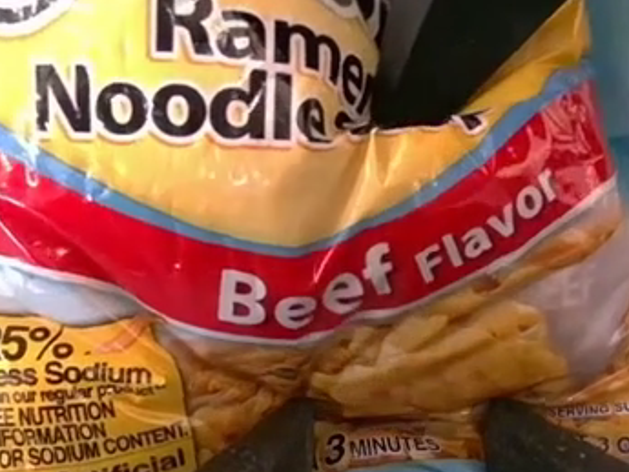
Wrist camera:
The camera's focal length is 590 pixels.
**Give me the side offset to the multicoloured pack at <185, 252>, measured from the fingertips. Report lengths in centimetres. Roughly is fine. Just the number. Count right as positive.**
-3

